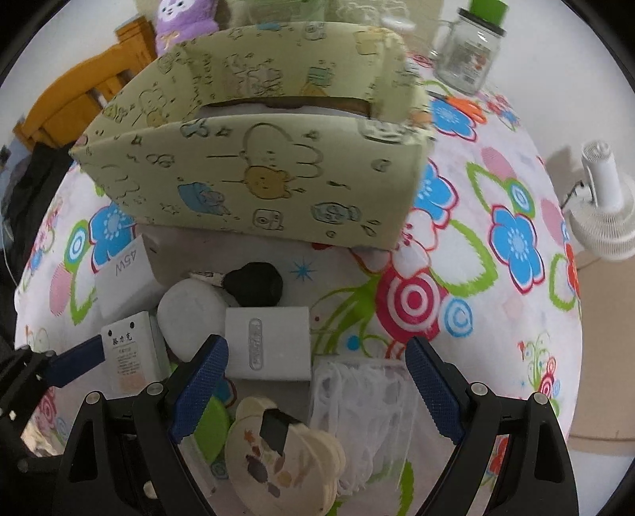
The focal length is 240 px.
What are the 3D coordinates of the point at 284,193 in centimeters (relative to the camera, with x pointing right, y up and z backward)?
(-1.4, 3.5, -10.6)

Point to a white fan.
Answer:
[603, 214]

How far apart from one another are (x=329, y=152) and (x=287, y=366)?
98mm

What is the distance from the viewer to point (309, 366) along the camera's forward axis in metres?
0.115

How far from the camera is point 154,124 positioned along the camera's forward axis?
13.7cm

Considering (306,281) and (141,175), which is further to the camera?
(306,281)

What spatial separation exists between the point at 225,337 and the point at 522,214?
278 mm

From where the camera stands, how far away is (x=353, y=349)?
0.141 metres

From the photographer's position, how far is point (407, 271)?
0.156 metres

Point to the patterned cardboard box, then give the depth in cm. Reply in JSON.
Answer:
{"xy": [258, 170], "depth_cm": 9.1}

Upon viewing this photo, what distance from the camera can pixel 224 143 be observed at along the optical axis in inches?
3.00

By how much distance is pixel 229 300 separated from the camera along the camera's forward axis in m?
0.148

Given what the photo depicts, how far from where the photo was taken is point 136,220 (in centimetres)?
15.8

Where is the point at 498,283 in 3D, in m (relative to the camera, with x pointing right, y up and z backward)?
(0.144, -0.009, -0.153)

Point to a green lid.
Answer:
(489, 10)

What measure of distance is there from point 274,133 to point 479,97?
395 mm

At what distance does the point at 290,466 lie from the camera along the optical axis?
89 mm

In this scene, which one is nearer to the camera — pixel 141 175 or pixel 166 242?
pixel 141 175

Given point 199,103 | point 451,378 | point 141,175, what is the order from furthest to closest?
point 199,103, point 141,175, point 451,378

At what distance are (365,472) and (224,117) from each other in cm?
18.1

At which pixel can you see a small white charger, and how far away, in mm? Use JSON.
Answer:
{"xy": [268, 343], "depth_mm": 118}
